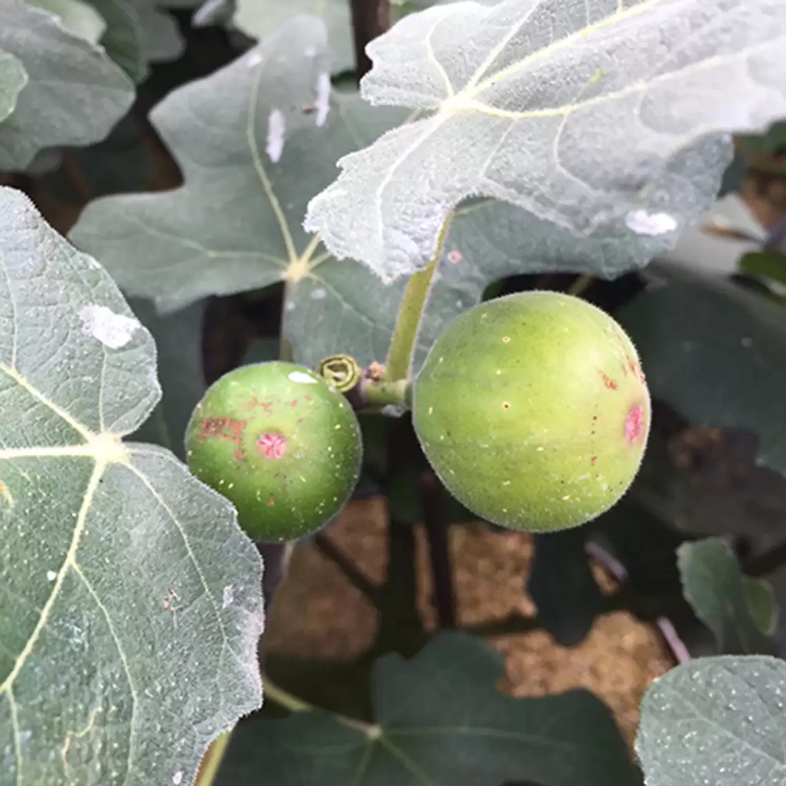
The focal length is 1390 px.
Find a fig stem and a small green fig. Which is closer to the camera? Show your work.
Fig stem: pixel (414, 313), depth ≈ 25.9 cm
Small green fig: pixel (534, 409), depth ≈ 22.9 cm
Compare the depths: 22.9 < 25.9
Closer to the camera: small green fig
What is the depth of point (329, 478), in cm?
25.2
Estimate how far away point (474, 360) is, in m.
0.237
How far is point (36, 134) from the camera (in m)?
0.313
